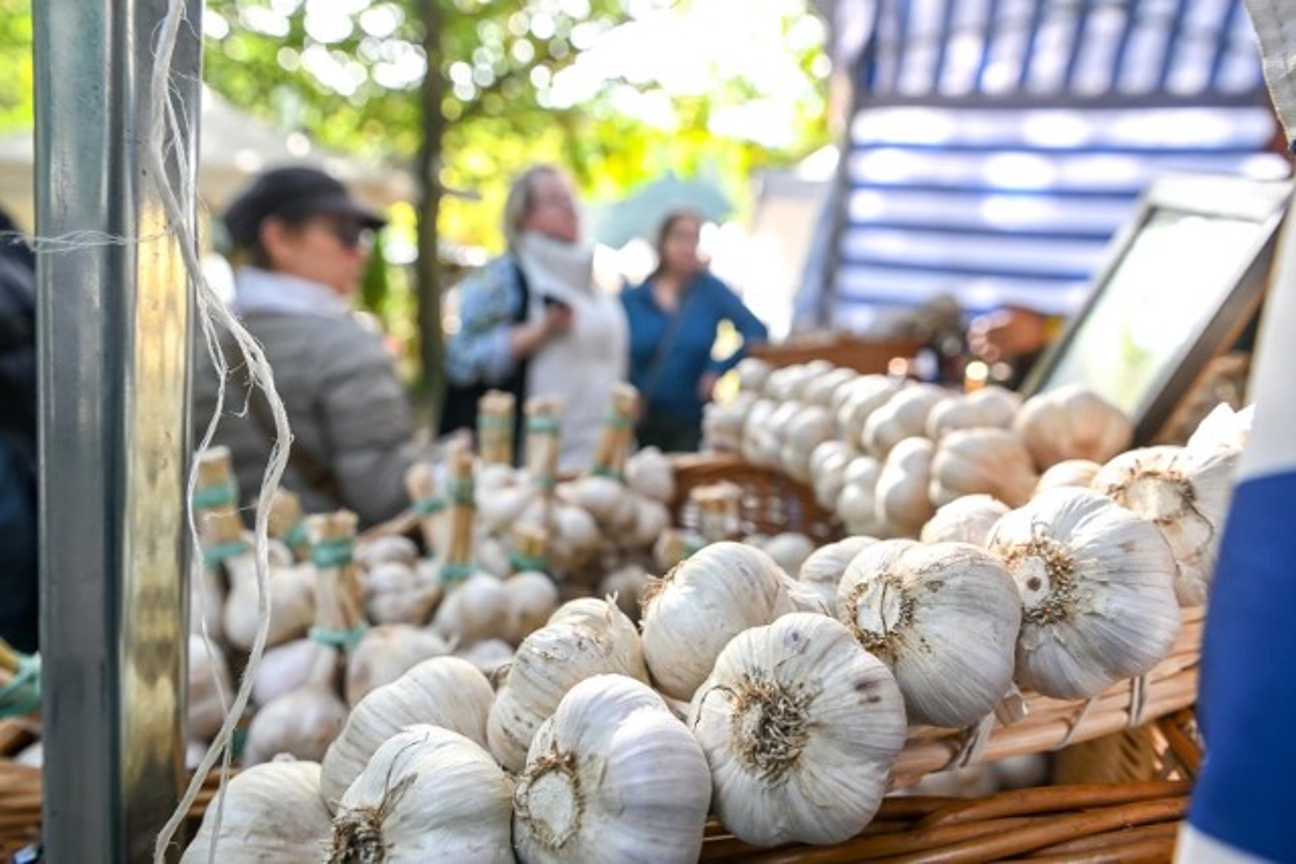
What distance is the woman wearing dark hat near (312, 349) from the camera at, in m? Approx. 3.874 m
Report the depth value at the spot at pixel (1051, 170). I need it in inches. Approx. 218.3 in
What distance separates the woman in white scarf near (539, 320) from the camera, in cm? Approx. 481.4 cm
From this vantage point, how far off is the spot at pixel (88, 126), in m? Approx. 2.049 m
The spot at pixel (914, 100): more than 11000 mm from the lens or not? No
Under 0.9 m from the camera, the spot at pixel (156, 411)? No
